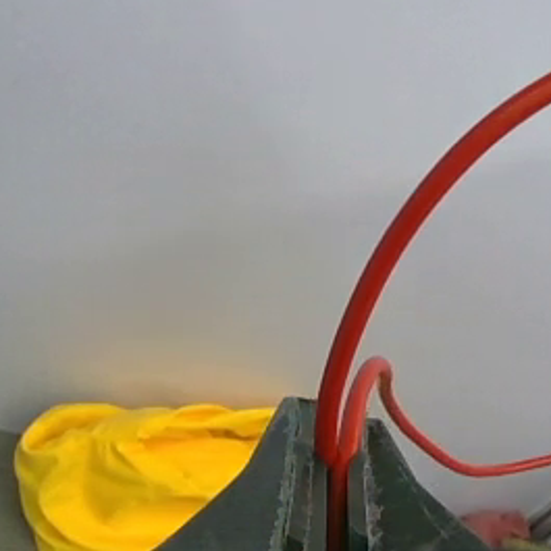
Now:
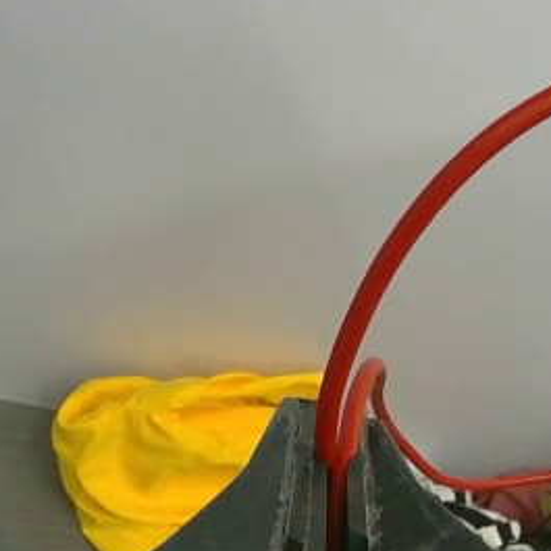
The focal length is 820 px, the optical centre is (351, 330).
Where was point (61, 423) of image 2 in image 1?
[24, 448]
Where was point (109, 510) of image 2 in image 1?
[68, 539]
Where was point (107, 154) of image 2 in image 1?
[84, 181]
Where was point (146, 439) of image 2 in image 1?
[110, 468]
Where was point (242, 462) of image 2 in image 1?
[206, 494]
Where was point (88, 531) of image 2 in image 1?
out of view
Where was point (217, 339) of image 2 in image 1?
[187, 369]
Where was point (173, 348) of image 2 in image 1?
[142, 376]
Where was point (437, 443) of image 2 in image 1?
hidden
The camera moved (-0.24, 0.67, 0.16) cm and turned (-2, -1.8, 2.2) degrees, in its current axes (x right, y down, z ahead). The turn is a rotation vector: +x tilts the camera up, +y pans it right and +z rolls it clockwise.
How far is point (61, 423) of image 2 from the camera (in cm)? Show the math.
Same point in image 1: (24, 448)
Lens distortion: small
Corrected for the turn = (24, 448) rotated by (2, 1.8, -2.2) degrees = (59, 429)
Disparity in y = 429 - 423 = 6 px, too small to triangulate
Estimated depth ≈ 73.9 cm
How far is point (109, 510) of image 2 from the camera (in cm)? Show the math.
Same point in image 1: (68, 539)
Lens distortion: small
Corrected for the turn = (68, 539) rotated by (2, 1.8, -2.2) degrees = (106, 517)
Disparity in y = 517 - 510 = 7 px, too small to triangulate
Estimated depth ≈ 75.4 cm
